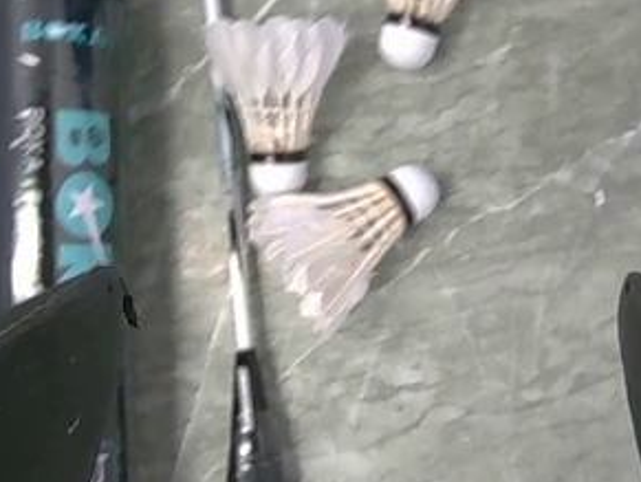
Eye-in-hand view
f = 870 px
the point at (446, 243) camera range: 0.41 meters
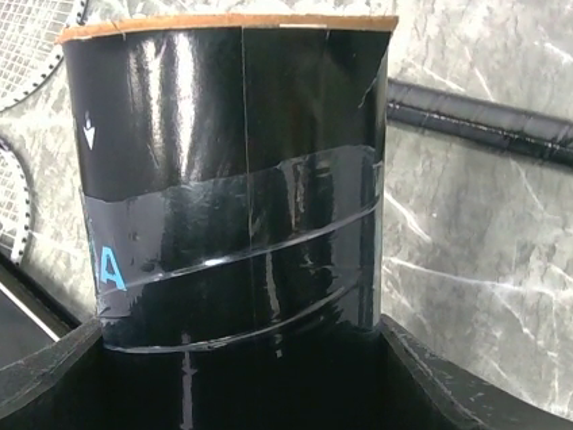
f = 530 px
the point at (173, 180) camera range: 0.09 meters
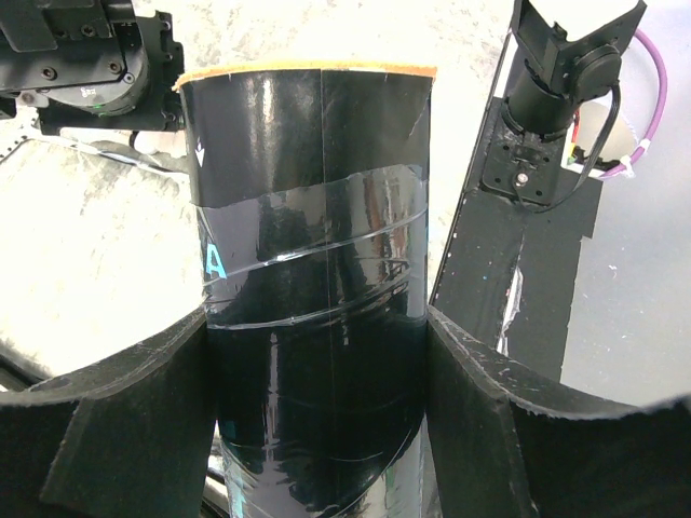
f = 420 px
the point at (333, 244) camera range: 0.09 meters
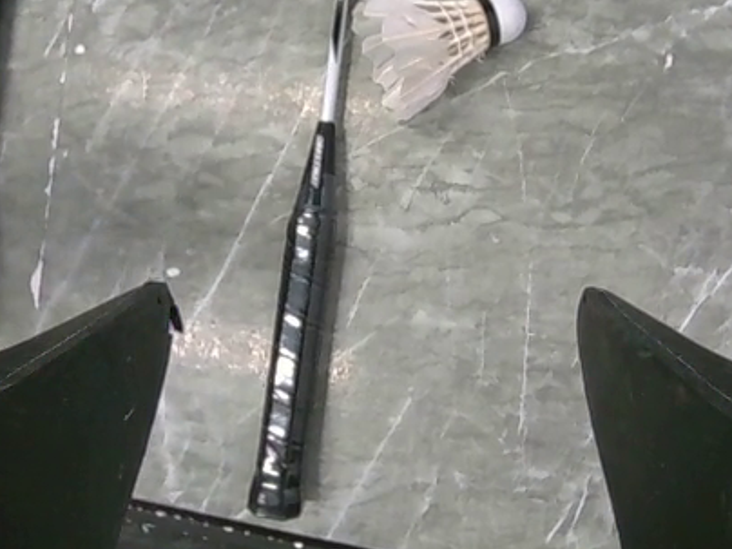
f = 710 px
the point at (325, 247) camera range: 0.38 meters
